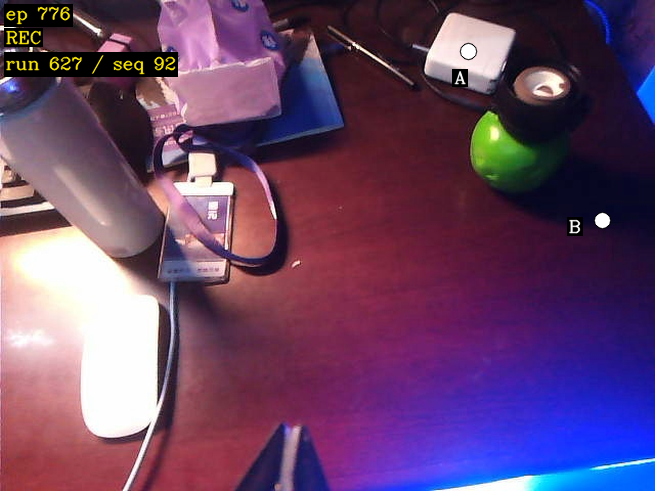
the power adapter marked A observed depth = 494 millimetres
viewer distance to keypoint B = 427 millimetres
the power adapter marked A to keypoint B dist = 220 millimetres
